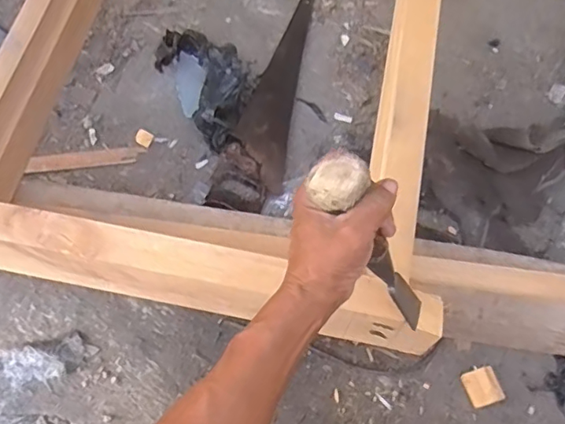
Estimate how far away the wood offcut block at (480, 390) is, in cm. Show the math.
Edges: (473, 368), (490, 405)
True span ≈ 5.5 cm
Span in the image = √((490 - 473)² + (405 - 368)²) = 41 px
Focal length ≈ 540 px
Distance = focal length · true span / span in the image = 540 · 5.5 / 41 = 72.4 cm
